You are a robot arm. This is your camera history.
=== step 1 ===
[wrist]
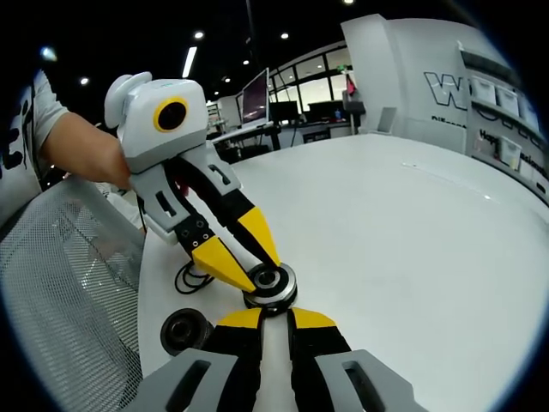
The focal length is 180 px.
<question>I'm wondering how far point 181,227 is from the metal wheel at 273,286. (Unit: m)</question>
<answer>0.077 m</answer>
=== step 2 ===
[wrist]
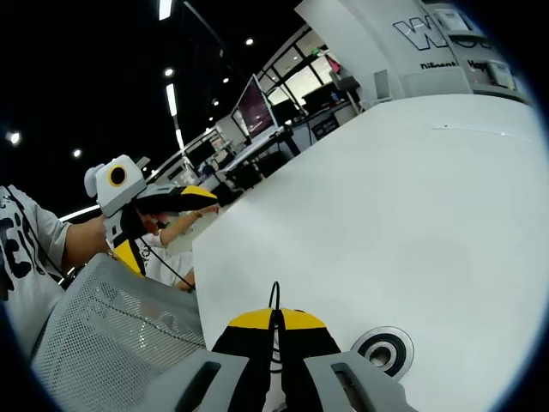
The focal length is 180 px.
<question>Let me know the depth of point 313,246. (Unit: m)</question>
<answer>0.213 m</answer>
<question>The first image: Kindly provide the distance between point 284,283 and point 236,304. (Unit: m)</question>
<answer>0.046 m</answer>
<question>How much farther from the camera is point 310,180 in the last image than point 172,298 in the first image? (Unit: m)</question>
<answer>0.235 m</answer>
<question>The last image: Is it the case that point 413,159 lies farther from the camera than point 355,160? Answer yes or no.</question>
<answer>no</answer>
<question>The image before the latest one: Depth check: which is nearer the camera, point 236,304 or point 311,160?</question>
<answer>point 236,304</answer>
